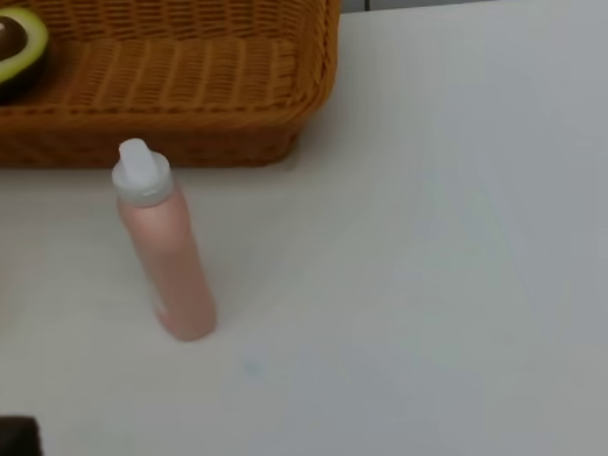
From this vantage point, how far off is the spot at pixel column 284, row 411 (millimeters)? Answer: Depth: 425 mm.
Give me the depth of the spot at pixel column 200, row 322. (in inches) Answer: That's 17.8 in.
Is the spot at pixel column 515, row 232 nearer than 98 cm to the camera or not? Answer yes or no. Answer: yes
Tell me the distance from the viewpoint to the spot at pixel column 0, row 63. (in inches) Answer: Looks like 23.3 in.
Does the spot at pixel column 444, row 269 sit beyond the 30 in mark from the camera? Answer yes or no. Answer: no
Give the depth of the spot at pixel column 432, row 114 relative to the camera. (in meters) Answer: The depth is 0.578 m.
